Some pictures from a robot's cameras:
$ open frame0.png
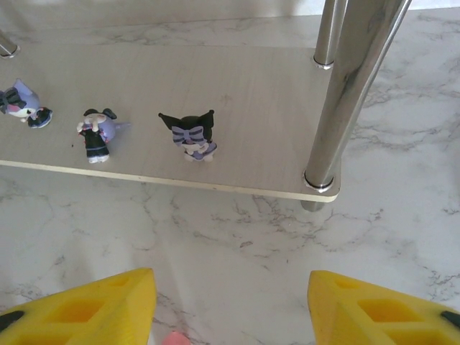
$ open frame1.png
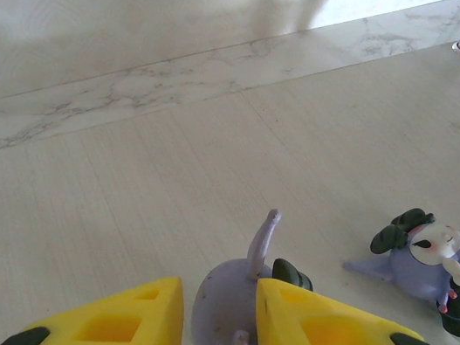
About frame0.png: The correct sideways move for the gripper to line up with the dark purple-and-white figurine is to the left.
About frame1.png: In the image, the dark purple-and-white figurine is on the right.
